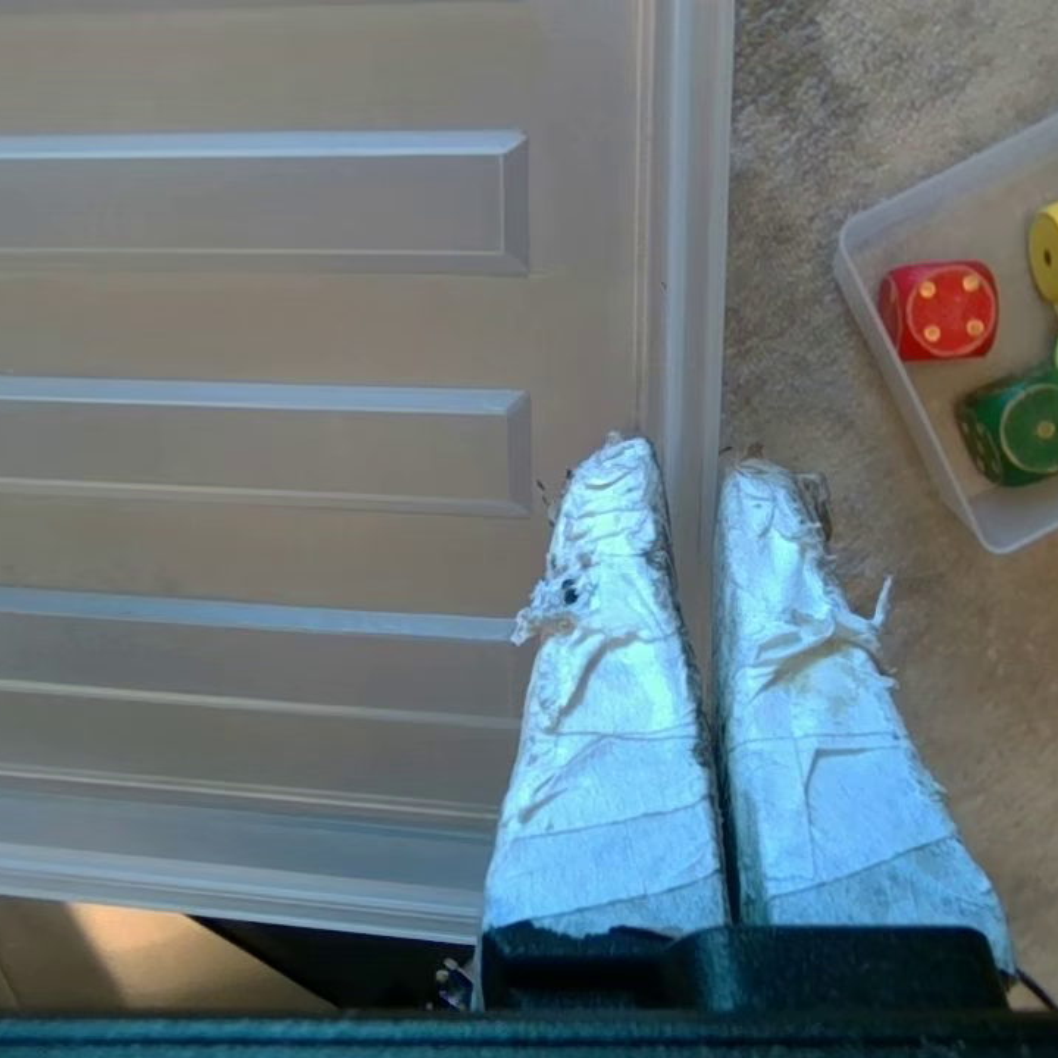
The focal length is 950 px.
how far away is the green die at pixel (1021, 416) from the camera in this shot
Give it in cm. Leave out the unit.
46.5
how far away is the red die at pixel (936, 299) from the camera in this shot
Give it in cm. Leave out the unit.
45.6
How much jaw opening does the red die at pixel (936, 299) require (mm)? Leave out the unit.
54
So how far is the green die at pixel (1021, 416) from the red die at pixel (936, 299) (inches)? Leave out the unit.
2.9
